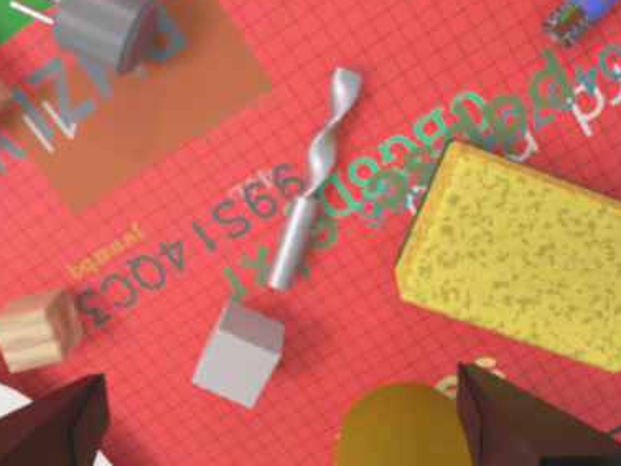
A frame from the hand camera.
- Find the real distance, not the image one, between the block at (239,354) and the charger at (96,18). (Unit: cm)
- 13.9 cm
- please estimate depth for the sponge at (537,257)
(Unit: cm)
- 25.1 cm
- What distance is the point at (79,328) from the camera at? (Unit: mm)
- 299 mm
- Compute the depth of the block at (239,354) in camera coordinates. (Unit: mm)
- 273 mm
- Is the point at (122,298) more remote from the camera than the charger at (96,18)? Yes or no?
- Yes
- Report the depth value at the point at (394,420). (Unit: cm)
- 27.7 cm
